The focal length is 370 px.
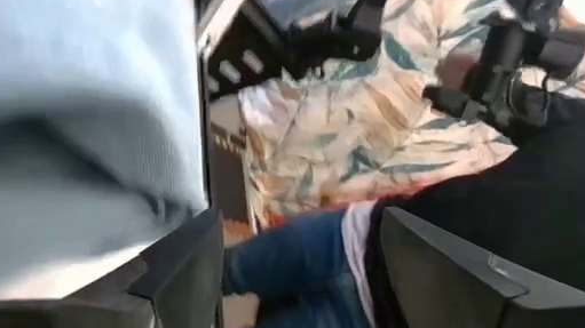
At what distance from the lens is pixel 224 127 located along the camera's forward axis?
7.424 feet

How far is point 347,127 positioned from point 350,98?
0.176 meters

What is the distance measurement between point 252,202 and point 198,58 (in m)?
1.937

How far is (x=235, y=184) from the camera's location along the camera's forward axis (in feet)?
7.138

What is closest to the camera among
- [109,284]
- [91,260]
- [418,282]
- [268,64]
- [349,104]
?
[109,284]

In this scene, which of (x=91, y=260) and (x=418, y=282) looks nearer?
(x=418, y=282)

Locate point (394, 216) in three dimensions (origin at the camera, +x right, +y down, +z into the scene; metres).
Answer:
(0.027, 0.014, 0.101)

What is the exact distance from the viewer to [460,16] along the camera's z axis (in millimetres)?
2120

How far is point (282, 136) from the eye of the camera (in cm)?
240.1

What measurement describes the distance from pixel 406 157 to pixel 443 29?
763mm

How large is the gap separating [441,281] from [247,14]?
489 mm

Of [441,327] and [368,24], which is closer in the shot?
[441,327]

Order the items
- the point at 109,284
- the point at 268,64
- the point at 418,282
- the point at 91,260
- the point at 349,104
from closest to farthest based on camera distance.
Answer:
1. the point at 109,284
2. the point at 418,282
3. the point at 91,260
4. the point at 268,64
5. the point at 349,104

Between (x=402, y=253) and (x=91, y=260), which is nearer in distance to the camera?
(x=402, y=253)

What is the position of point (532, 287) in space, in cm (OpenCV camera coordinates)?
(4.0, 2.1, 6.4)

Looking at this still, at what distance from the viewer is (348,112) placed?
2.256 metres

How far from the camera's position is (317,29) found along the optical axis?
0.630m

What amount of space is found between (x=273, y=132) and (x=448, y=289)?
7.771 ft

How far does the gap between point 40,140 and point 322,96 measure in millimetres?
2204

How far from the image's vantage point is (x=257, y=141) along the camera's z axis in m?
2.449

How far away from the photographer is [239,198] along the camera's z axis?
2185 mm

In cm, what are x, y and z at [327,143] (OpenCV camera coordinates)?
(21.1, -12.5, 227.5)

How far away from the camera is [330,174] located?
2239 millimetres
